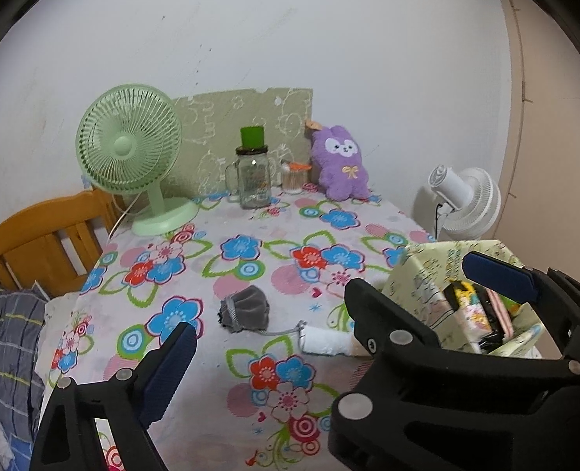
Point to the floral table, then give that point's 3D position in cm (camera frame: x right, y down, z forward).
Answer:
(243,415), at (-4.4, 17.0, 17.9)

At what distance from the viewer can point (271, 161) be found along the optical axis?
0.661 meters

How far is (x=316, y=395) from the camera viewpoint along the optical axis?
19.8 cm

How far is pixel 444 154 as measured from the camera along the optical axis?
2.583ft

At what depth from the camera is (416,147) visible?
2.446 feet

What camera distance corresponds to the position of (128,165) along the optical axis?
349mm

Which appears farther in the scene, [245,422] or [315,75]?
[315,75]

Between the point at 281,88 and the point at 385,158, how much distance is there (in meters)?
0.409

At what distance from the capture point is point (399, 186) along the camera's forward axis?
814 millimetres

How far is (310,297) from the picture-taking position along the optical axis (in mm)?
319

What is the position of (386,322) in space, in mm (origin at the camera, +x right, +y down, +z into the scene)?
(33, 29, 73)

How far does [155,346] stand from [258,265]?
0.661 feet

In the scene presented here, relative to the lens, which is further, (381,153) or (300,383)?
(381,153)

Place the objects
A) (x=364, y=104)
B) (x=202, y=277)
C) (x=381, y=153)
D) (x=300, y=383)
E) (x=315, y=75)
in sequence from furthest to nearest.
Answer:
(x=381, y=153) > (x=364, y=104) > (x=315, y=75) > (x=202, y=277) > (x=300, y=383)

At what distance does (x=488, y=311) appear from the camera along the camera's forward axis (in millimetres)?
201

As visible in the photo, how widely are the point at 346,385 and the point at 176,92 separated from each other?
0.691 metres

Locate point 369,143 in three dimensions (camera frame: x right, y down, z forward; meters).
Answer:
(0.254, -0.300, 0.702)

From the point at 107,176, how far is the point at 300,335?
43.0 centimetres
